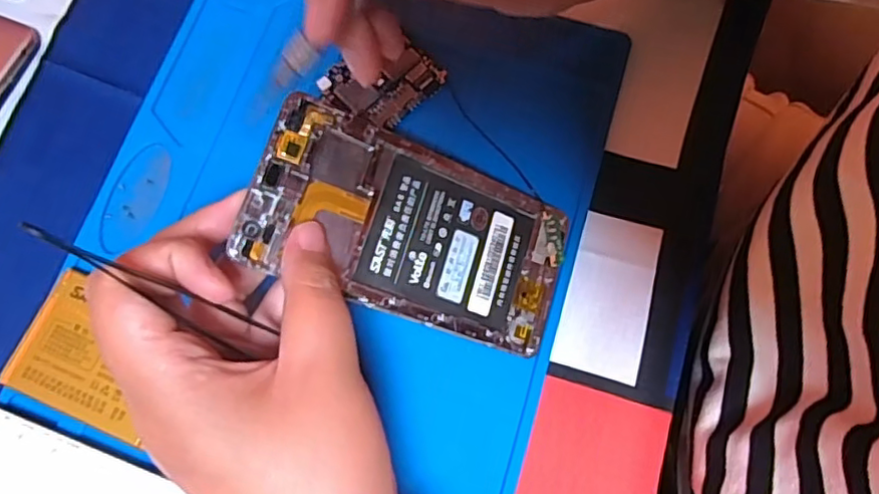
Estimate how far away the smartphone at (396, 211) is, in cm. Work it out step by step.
Edges: (253, 174), (560, 272)
True size across the view ≈ 13.5 cm
Size in the image = √((560 - 253)² + (272 - 174)²) = 322 px
Focal length ≈ 610 px
Depth = focal length × true size / size in the image = 610 × 13.5 / 322 = 25.6 cm
